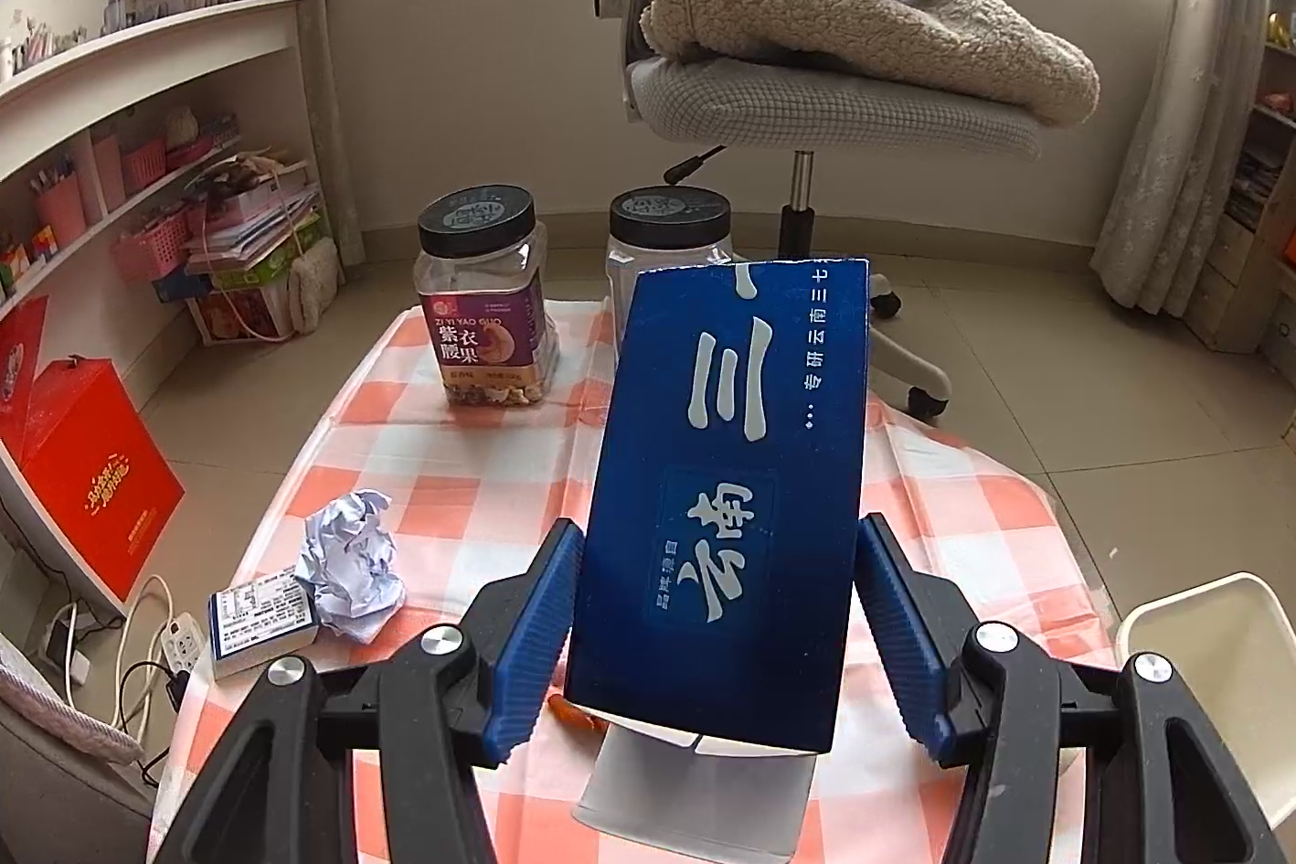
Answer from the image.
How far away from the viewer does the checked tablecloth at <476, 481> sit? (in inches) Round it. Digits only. 15
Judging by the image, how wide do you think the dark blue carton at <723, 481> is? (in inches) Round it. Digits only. 2
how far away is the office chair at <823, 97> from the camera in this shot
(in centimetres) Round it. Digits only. 45
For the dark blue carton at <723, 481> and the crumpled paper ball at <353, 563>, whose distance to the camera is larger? crumpled paper ball
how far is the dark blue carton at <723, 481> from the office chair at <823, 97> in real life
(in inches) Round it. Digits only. 18
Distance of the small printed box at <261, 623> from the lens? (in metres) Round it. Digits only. 0.25
